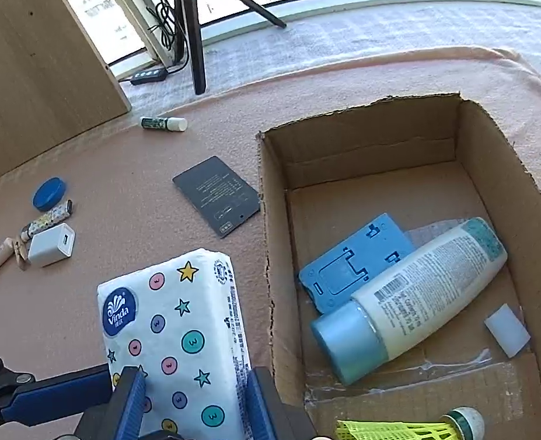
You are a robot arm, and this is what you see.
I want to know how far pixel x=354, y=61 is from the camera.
395 mm.
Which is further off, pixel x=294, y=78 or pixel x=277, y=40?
Pixel x=277, y=40.
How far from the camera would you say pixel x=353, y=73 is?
386 mm.
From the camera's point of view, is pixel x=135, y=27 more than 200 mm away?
Yes.
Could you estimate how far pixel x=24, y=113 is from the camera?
451 mm.
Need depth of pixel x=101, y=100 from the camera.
462 mm.
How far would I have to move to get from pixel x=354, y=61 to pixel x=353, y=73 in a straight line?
24 mm.
